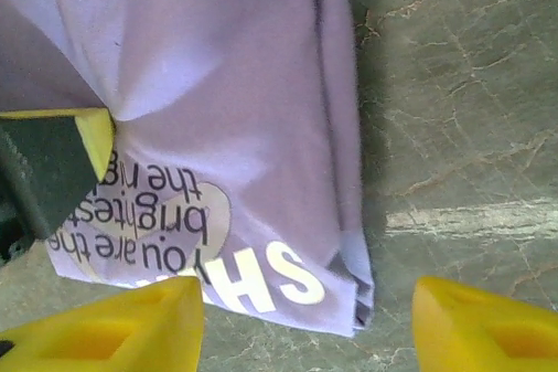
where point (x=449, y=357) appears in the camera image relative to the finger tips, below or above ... below
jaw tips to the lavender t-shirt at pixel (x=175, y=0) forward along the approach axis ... 9.4 cm
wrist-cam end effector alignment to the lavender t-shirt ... left: 4.8 cm, then up: 4.8 cm
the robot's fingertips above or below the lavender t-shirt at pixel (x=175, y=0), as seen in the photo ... below
